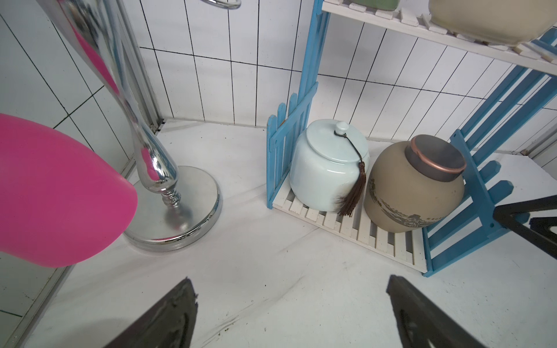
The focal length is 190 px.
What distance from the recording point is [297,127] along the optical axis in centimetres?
33.8

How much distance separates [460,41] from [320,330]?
1.149 feet

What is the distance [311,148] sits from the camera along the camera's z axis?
0.292 metres

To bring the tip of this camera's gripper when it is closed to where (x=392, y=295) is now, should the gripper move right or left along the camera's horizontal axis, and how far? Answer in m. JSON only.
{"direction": "right", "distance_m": 0.048}

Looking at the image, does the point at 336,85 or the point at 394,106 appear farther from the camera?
the point at 394,106

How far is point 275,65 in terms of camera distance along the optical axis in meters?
0.420

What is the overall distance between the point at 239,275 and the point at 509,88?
17.06 inches

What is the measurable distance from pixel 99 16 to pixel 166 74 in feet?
1.045

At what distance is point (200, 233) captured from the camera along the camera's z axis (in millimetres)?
298

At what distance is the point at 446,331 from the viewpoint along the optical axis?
62 mm

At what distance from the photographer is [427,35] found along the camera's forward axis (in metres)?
0.210

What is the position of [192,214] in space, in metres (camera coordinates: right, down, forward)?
(-0.148, 0.059, 0.304)

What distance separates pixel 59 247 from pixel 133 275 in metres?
0.145

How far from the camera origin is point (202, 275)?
269 millimetres

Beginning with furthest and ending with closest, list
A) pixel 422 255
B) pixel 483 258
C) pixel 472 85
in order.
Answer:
pixel 472 85 > pixel 483 258 > pixel 422 255

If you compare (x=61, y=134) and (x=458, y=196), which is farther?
(x=458, y=196)

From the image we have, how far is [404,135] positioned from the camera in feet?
1.930

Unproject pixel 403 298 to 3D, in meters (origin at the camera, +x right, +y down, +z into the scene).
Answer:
(0.048, 0.048, 0.081)

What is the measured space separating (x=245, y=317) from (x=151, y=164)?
216 mm

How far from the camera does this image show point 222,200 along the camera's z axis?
34.8 centimetres

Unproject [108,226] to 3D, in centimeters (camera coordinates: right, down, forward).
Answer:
(-14.6, 4.0, 15.9)

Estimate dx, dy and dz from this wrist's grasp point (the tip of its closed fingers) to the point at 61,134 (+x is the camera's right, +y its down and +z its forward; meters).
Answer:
(-0.167, -0.078, 0.048)

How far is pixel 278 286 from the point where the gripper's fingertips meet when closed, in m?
0.205

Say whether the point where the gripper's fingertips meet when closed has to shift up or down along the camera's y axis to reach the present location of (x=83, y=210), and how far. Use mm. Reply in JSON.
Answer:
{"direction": "up", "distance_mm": 26}

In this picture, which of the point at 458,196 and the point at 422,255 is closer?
the point at 458,196

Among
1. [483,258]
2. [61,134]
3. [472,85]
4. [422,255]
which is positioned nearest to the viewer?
[61,134]

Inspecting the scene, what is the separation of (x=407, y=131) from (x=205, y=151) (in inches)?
21.95
